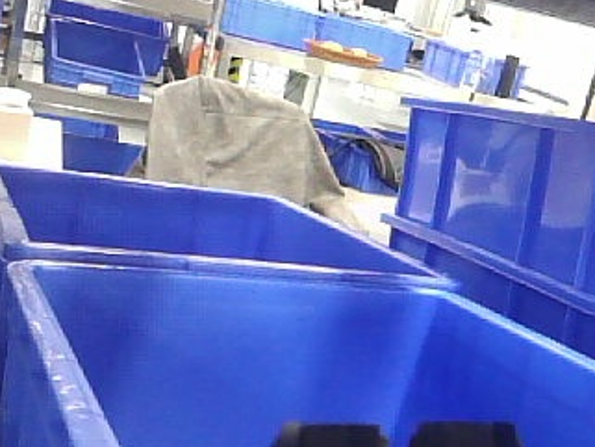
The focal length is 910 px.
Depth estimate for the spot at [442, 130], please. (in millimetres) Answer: Somewhere near 1026mm.
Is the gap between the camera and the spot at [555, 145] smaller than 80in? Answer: yep
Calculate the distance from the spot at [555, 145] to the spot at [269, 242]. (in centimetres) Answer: About 32.2cm apart.
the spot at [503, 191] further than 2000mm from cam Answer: nope
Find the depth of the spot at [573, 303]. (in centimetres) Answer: Approximately 78.4cm.
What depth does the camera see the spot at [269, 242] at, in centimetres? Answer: Estimated at 99.0cm.
